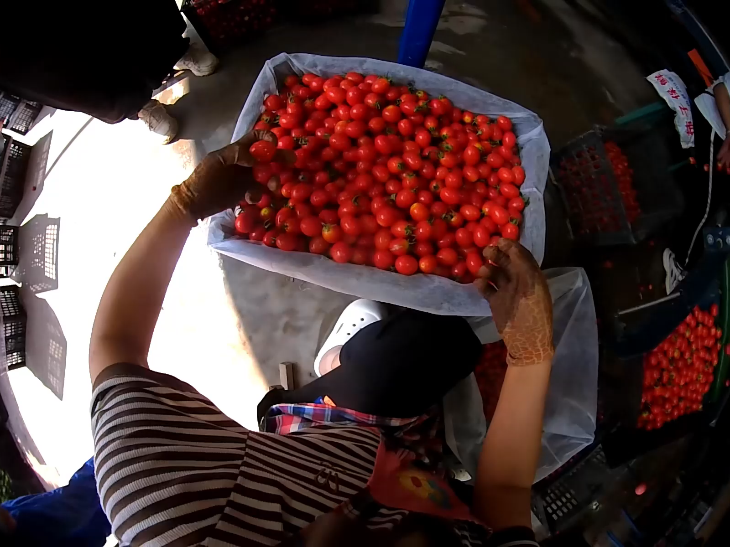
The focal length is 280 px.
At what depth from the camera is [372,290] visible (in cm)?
35.7

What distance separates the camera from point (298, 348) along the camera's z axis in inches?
28.08

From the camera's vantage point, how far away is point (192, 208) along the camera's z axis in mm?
258

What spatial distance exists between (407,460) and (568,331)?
480mm

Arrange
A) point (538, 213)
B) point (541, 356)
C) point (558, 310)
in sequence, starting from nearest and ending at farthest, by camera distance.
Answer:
1. point (541, 356)
2. point (538, 213)
3. point (558, 310)

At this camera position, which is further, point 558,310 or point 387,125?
point 558,310

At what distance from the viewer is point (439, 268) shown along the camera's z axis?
0.393 meters

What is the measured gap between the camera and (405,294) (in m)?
0.354

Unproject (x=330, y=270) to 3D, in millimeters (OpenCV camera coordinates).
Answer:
(-44, -4, 355)

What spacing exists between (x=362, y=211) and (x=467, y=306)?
19.0 centimetres

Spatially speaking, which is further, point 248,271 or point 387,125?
point 248,271

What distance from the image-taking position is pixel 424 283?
36.2 cm

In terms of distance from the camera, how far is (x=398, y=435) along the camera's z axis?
0.383 m

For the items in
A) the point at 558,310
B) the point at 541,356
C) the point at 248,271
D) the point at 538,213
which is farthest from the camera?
the point at 248,271

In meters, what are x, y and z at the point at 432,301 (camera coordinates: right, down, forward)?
(0.088, 0.037, 0.362)

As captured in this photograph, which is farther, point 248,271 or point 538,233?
point 248,271

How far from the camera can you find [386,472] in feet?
0.686

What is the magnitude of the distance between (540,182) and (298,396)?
542mm

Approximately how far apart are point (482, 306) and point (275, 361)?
1.872 ft

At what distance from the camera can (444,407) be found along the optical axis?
0.469m

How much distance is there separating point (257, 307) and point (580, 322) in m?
0.804

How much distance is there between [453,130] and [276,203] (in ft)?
0.990

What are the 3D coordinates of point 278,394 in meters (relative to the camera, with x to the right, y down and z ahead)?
(-0.154, 0.215, 0.449)
